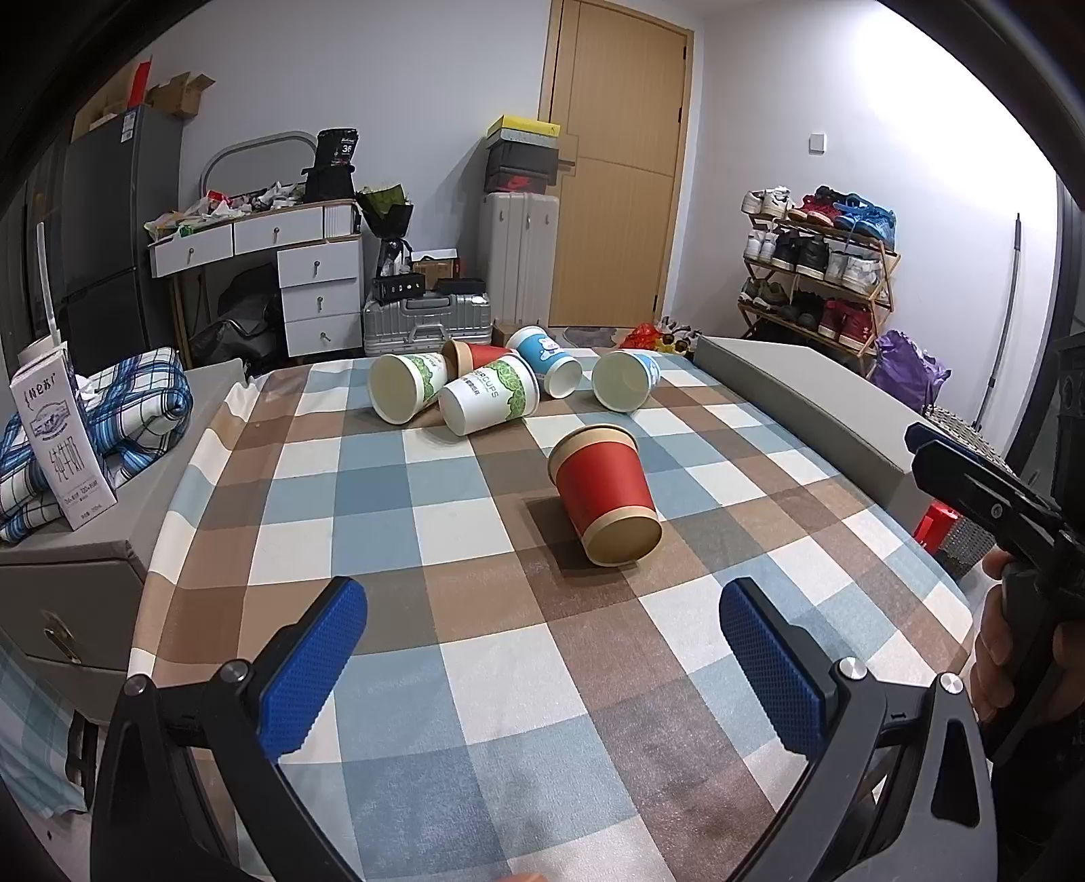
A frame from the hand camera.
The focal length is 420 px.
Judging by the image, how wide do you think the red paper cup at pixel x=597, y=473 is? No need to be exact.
56 mm.
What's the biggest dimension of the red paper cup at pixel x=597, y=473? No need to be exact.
100 mm.
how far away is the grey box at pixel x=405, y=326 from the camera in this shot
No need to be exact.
1371 mm.
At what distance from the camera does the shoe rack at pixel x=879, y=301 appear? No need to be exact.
1019 mm.
